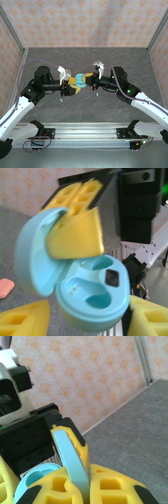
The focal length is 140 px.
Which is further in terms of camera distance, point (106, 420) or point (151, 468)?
point (106, 420)

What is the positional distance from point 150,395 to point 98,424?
0.300 metres

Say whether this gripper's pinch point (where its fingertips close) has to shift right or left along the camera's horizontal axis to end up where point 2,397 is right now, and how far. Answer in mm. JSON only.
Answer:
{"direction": "left", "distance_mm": 69}

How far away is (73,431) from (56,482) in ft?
0.255

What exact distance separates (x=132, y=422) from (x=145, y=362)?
0.396 m

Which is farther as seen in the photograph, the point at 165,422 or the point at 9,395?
the point at 165,422

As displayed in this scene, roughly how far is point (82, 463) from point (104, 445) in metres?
0.518

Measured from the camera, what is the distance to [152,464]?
41.8 cm

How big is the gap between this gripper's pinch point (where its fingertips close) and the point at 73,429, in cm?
6.0

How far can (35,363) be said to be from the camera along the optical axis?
58.8cm

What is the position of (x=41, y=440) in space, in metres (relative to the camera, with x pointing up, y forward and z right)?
(-0.025, 0.169, -0.052)

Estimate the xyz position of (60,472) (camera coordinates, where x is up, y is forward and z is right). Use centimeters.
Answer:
(-2.9, 7.6, -1.3)

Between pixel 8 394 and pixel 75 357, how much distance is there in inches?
23.25

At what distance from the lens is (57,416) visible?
0.529ft

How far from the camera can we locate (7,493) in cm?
10.6

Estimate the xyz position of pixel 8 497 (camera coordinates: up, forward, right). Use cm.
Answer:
(-5.9, 10.5, -5.7)

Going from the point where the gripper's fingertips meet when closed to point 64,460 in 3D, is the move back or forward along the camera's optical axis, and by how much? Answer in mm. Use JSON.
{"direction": "back", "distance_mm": 18}

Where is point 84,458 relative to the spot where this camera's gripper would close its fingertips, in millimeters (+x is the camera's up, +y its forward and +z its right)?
(-2, 34, -2)

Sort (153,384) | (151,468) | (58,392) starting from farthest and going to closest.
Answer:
(153,384), (58,392), (151,468)

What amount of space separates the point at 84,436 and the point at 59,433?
0.607 meters

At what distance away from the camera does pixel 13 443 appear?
150 mm

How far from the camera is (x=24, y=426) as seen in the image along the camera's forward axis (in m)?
0.149

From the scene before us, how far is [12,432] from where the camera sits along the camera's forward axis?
144 mm

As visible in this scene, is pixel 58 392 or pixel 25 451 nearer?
pixel 25 451

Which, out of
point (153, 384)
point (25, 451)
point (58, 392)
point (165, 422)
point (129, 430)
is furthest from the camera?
point (153, 384)

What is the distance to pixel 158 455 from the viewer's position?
1.409 ft

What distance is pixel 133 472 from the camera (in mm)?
429
